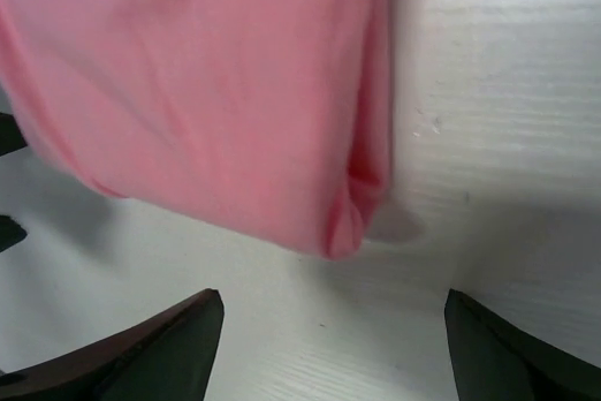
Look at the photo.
Prompt: right of the claw: the pink cloth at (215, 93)?
Response: No.

Prompt: Looking down the gripper's axis, how far ahead of the tips is the pink cloth? Roughly is fine.
Response: About 4 centimetres.

